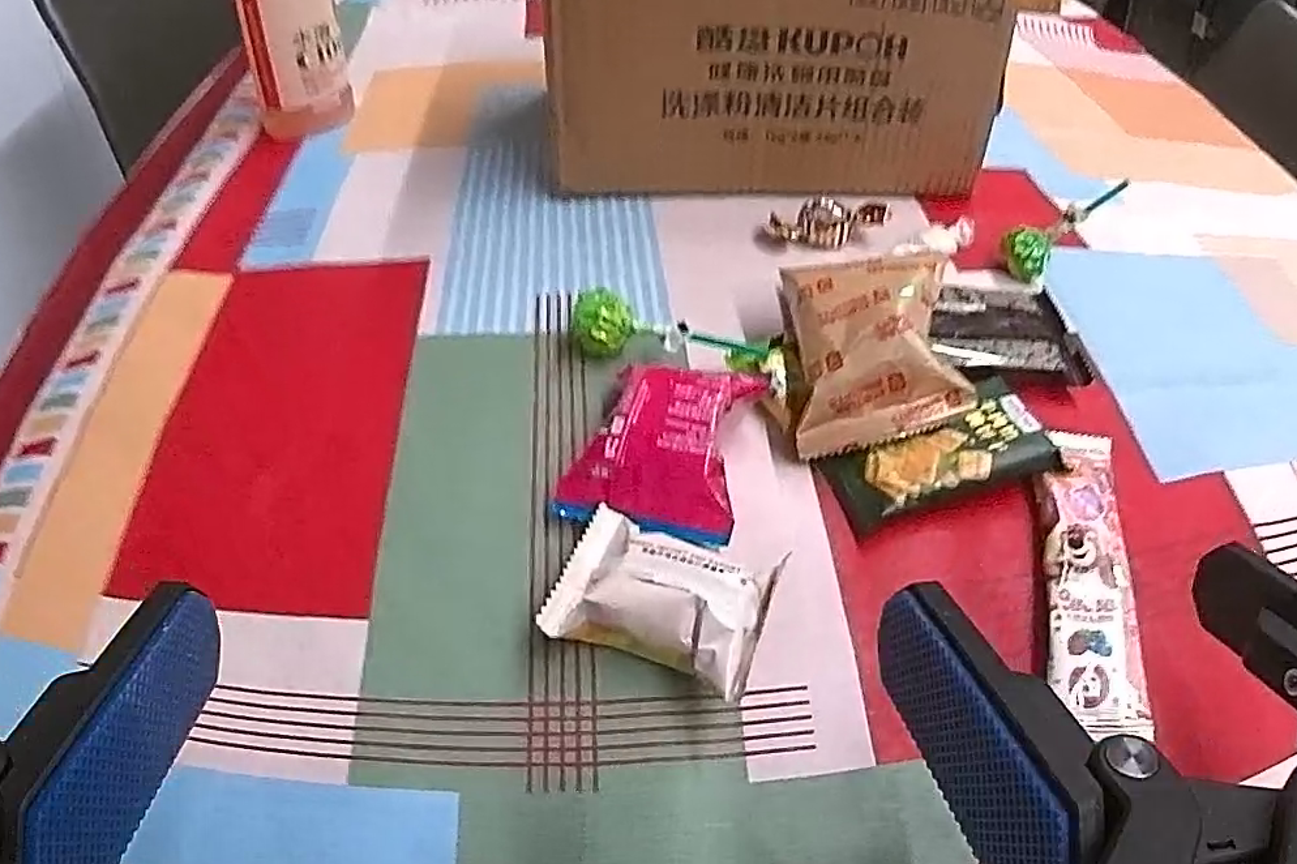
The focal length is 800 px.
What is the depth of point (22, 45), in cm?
91.1
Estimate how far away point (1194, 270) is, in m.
0.347
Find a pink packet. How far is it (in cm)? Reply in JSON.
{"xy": [663, 447], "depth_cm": 24.9}
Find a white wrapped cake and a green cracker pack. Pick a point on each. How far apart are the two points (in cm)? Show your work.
White wrapped cake: pixel (663, 603), depth: about 20.9 cm
Green cracker pack: pixel (937, 466), depth: about 25.0 cm
Gap across the image: about 10.6 cm
Depth gap = 25.0 - 20.9 = 4.1 cm
Straight-line distance = sqrt(gap across the image^2 + depth gap^2) = sqrt(10.6^2 + 4.1^2) = 11.4 cm
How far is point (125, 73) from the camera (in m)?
0.779
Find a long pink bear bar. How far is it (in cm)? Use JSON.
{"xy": [1094, 603], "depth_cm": 20.6}
